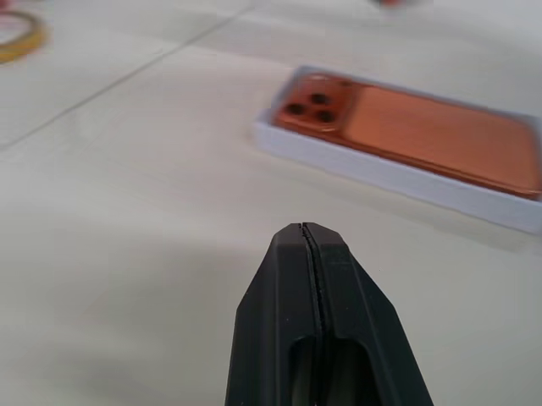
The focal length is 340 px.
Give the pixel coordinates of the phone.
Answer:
(423, 130)

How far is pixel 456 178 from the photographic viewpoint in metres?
0.171

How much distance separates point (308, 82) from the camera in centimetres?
22.5

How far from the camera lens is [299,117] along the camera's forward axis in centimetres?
19.8

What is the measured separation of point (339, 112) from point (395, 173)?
52 millimetres

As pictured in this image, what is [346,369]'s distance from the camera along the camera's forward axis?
0.194ft

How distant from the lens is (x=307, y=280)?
0.068 meters

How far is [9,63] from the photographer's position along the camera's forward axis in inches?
11.22

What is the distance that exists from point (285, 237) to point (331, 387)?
0.034 m

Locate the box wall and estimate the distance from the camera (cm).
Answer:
(381, 178), 18.9 cm

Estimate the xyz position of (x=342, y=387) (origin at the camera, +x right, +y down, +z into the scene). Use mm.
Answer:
(13, 34, 61)

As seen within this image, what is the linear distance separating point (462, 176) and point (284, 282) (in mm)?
143

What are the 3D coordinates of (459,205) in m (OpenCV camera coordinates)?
(0.102, 0.001, 0.180)

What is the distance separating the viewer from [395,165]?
179 mm

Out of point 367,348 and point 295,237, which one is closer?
point 367,348

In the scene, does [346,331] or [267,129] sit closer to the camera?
[346,331]

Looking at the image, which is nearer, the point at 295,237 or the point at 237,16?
the point at 295,237

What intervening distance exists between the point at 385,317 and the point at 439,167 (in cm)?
13.4

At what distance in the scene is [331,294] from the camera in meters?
0.064
